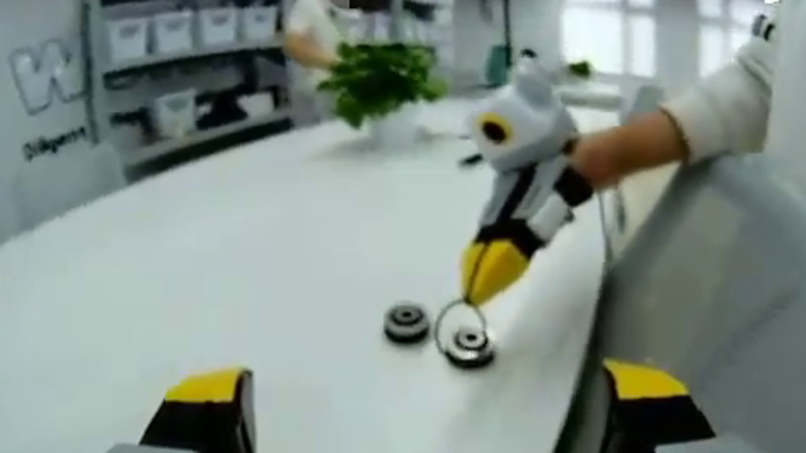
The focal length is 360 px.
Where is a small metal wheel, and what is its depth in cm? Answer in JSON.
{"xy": [404, 321], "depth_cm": 31.1}
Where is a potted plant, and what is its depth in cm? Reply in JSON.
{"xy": [379, 82], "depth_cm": 89.3}
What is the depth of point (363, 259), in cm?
45.3
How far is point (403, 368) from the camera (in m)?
0.283
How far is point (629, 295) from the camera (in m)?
0.338
